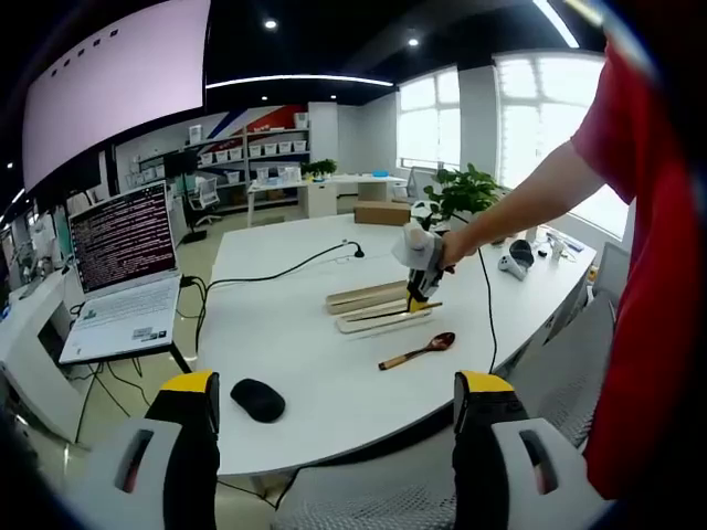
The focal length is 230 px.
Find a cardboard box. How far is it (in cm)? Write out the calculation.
Position in the image: (369, 212)
Edge pixels: (354, 211), (409, 215)
Apparent span = √((409 − 354)² + (215 − 211)²) = 55 px
Actual span ≈ 27.9 cm
Distance from the camera = focal length × actual span / apparent span = 230 × 27.9 / 55 = 116.7 cm
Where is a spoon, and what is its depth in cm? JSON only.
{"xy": [443, 341], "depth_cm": 44.8}
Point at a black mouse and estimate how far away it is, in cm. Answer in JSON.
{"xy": [259, 400], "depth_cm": 32.2}
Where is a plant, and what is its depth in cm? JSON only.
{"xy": [470, 190], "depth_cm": 102.0}
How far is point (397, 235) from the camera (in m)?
1.015
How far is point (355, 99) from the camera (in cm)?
442.0
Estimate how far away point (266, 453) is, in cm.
25.9
